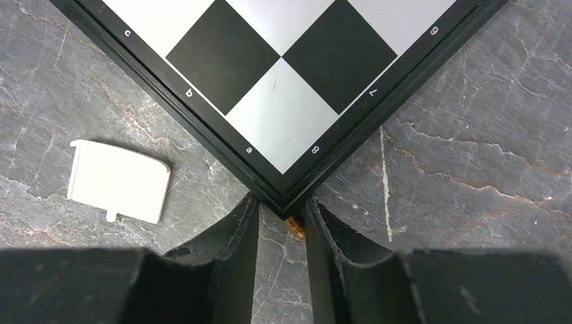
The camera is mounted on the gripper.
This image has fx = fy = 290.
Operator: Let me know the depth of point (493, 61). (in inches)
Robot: Looks like 5.7 in.
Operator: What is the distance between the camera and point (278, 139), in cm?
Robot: Somewhere near 12.9 cm.
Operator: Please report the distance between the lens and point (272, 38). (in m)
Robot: I'd estimate 0.123 m.
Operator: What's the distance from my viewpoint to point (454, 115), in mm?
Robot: Somewhere near 148 mm.
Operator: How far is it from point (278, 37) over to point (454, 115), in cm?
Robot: Estimated: 9.8 cm.
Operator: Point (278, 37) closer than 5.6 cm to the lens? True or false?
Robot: False.
